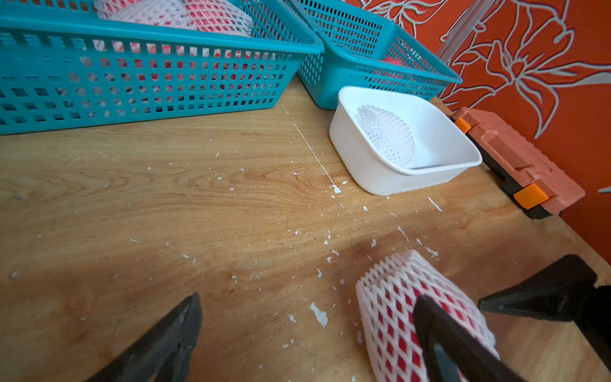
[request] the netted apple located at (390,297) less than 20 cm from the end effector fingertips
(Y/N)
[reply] Y
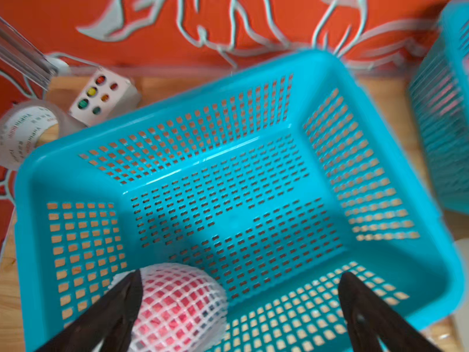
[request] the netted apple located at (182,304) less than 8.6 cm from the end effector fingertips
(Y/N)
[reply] N
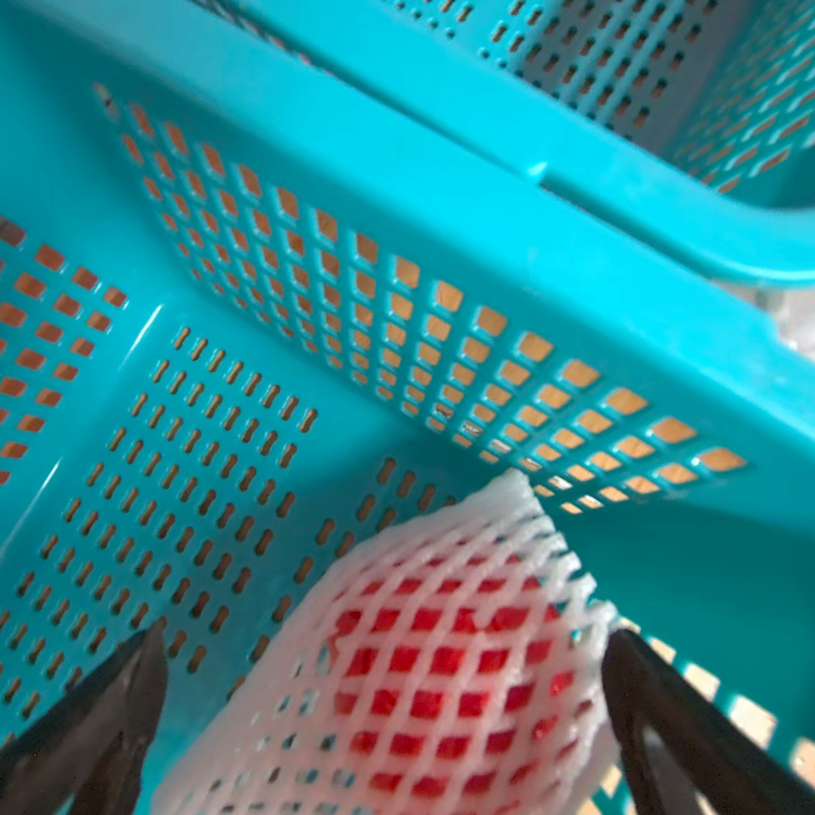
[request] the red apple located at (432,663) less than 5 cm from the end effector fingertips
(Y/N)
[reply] Y
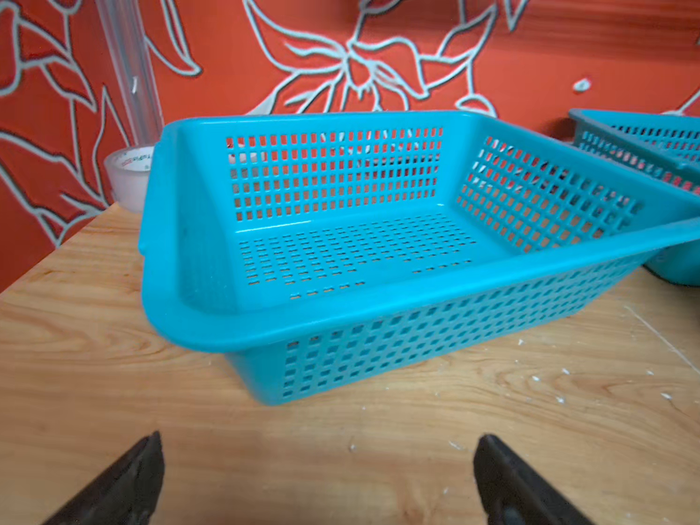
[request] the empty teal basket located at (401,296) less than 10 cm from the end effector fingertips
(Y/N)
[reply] Y
